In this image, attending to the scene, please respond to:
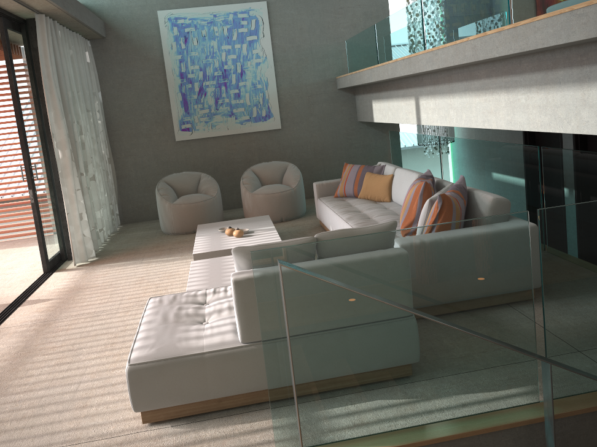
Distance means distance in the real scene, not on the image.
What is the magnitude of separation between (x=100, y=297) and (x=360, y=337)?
344cm

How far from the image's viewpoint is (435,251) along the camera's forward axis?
8.40 ft

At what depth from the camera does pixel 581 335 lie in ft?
9.06

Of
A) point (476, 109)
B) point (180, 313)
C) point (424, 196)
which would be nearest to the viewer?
point (180, 313)

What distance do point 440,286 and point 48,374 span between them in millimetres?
2705

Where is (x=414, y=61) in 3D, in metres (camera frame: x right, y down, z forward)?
(1.17, -1.63, 5.35)

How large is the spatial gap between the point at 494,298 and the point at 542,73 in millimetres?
1987

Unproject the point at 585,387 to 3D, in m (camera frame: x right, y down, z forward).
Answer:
(1.44, 0.82, 2.82)

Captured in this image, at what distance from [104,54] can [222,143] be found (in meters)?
2.29

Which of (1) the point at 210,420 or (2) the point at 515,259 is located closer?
(2) the point at 515,259

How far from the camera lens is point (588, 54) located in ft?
10.8

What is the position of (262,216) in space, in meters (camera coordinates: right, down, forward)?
(-0.46, -0.10, 6.90)

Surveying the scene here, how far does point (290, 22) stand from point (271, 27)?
32cm

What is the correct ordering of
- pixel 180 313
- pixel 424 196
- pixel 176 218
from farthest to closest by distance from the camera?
1. pixel 176 218
2. pixel 424 196
3. pixel 180 313

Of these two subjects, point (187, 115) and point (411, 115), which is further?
point (187, 115)

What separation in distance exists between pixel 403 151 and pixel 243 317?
6.15 metres

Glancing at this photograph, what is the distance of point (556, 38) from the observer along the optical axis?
3120mm

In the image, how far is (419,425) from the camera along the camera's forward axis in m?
2.72

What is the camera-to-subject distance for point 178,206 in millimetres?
7437

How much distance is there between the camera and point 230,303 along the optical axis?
3473mm

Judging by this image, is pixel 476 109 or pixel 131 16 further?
pixel 131 16

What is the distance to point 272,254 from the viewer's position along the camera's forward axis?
8.03 ft

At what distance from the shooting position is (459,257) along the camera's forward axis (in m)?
2.58
